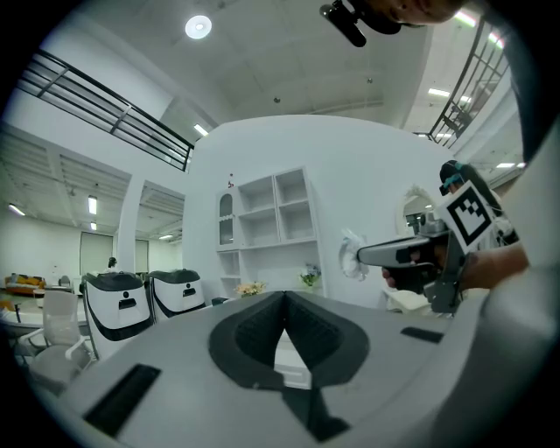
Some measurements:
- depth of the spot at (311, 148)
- 1.38 m
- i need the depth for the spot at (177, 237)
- 4.51 m
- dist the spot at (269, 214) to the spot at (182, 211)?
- 3.04 m
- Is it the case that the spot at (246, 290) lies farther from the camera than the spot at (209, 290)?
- nope
